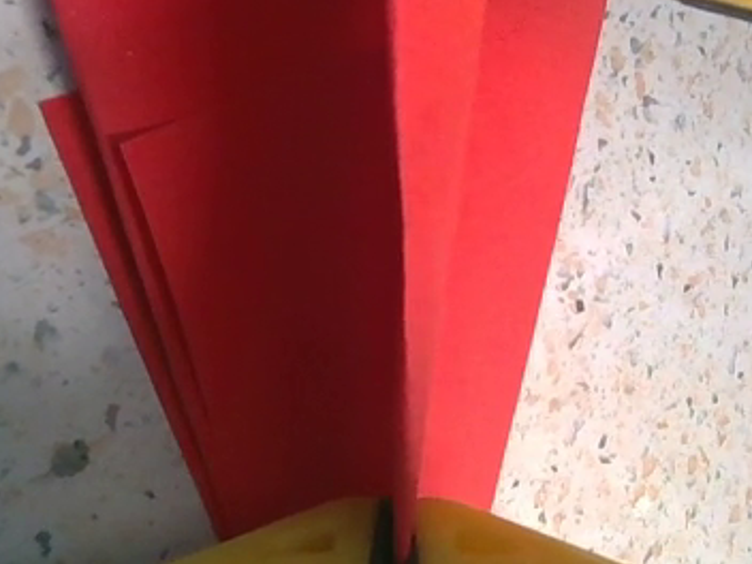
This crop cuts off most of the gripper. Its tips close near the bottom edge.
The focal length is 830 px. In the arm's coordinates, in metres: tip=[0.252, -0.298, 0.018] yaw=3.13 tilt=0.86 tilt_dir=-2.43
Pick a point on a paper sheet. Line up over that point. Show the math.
Paper sheet: at (278, 86)
Where the gripper would land: (352, 523)
Gap right in the picture ≈ -0.016 m
Gap up in the picture ≈ 0.048 m
Picture right, in the arm's axes = (cos(yaw), sin(yaw)) = (cos(3.13), sin(3.13)) = (-1.000, 0.012)
Picture up, in the arm's axes = (-sin(yaw), cos(yaw)) = (-0.012, -1.000)
Move = gap right · picture right + gap up · picture up = -0.016 · (-1.000, 0.012) + 0.048 · (-0.012, -1.000) = (0.015, -0.048) m
Target = tip + move = (0.252, -0.298) + (0.015, -0.048) = (0.267, -0.346) m
Length of the move = √(0.015² + (-0.048)²) = 0.050 m
Already lined up (within 0.02 m)? 0.050 ≥ 0.02, so no
